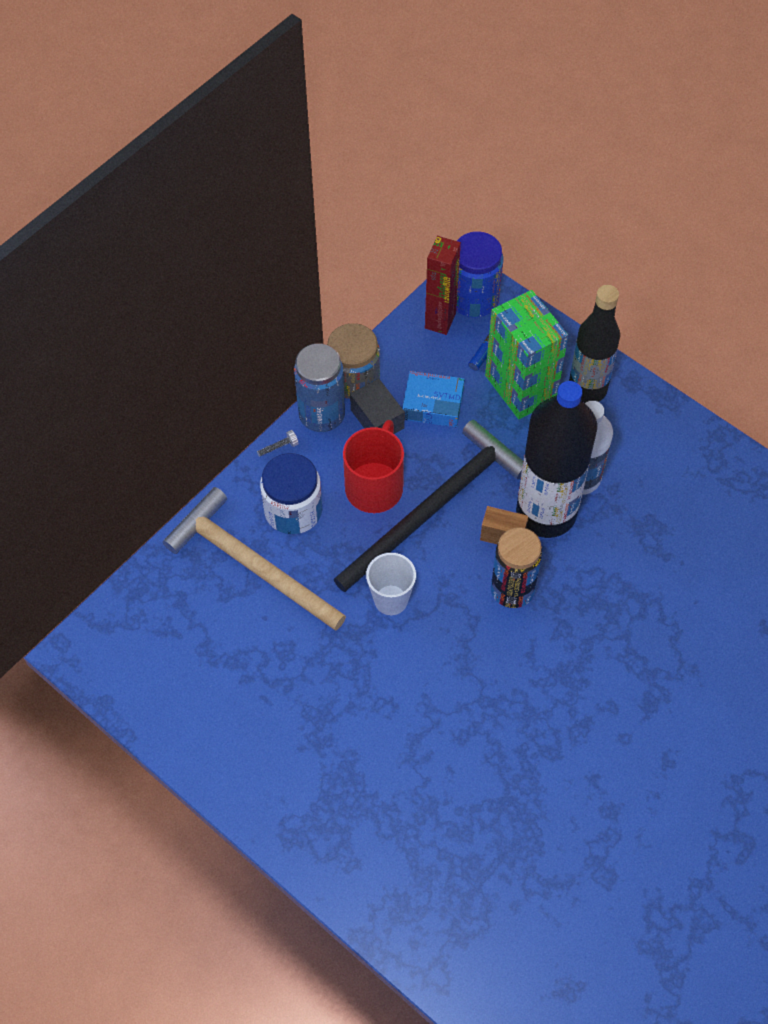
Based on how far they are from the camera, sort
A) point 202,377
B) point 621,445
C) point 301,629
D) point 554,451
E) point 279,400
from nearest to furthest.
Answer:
point 554,451 < point 301,629 < point 621,445 < point 202,377 < point 279,400

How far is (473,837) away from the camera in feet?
6.12

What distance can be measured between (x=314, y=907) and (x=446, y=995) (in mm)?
195

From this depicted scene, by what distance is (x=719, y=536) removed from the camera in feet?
6.81

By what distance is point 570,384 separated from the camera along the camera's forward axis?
5.999 ft

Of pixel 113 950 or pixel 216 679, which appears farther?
pixel 113 950

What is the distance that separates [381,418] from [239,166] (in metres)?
0.52

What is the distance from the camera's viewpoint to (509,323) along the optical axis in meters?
2.05

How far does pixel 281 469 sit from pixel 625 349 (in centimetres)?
127.9

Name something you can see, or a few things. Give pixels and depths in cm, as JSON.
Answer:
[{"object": "block", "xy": [376, 407], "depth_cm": 212.8}, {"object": "box", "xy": [442, 284], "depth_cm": 214.1}]

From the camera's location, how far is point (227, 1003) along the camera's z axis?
2439mm

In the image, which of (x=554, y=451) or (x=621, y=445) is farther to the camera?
(x=621, y=445)

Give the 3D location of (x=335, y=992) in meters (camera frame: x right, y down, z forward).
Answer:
(-0.082, 0.808, 2.447)

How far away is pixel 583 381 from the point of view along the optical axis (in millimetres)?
2139

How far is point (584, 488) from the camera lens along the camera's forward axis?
2093mm

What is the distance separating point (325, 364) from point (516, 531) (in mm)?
370

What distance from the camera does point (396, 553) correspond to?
6.480 ft

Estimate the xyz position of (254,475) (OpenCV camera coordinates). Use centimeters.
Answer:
(-18.9, -5.3, 212.6)
